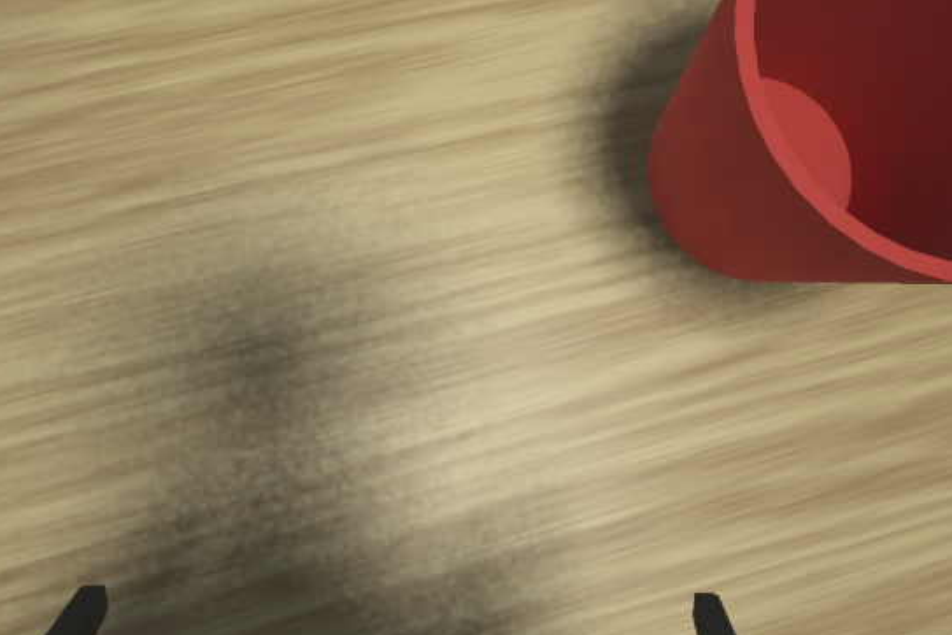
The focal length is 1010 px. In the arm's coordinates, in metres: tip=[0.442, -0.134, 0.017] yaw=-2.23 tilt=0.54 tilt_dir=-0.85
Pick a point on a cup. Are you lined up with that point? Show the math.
Cup: pixel (910, 74)
Spot straight below the gripper: (387, 515)
Offset right in the picture ≈ 0.109 m
Offset up in the picture ≈ 0.096 m
Picture right, in the arm's axes = (cos(yaw), sin(yaw)) = (cos(-2.23), sin(-2.23)) = (-0.612, -0.790)
Picture up, in the arm's axes = (-sin(yaw), cos(yaw)) = (0.790, -0.612)
Move = offset right · picture right + offset up · picture up = 0.109 · (-0.612, -0.790) + 0.096 · (0.790, -0.612) = (0.009, -0.145) m
Goal = tip + move = (0.442, -0.134) + (0.009, -0.145) = (0.451, -0.279) m
Length of the move = √(0.009² + (-0.145)²) = 0.145 m
Lined up (within 0.02 m)? 0.145 ≥ 0.02, so no
